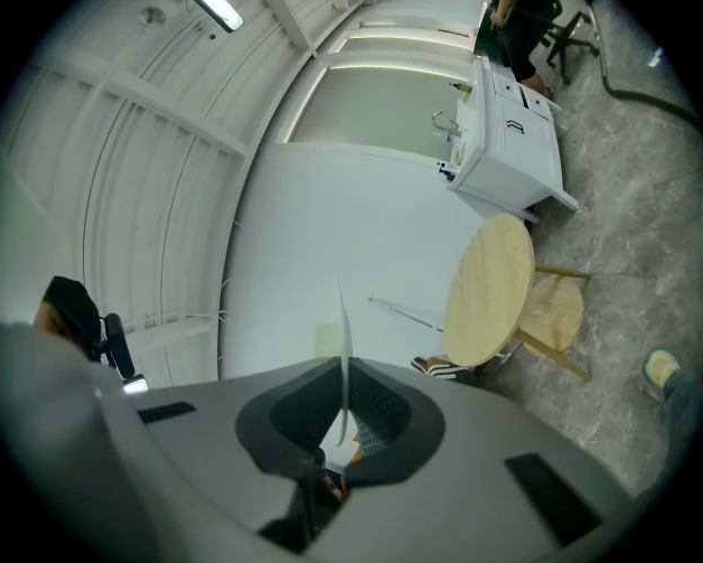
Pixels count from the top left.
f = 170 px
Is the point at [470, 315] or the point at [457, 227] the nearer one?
the point at [470, 315]

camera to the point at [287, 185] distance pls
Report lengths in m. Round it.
1.3 meters

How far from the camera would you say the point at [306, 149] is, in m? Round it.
1.3 meters

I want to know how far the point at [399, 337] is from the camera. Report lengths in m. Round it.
1.2 meters

